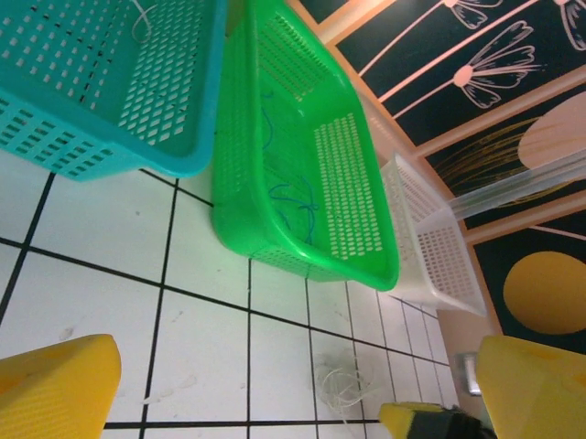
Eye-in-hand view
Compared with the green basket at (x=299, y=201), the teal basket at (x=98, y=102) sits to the left in the photo.
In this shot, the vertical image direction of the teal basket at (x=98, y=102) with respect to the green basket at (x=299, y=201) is up.
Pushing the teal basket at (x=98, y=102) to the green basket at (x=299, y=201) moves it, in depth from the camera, farther
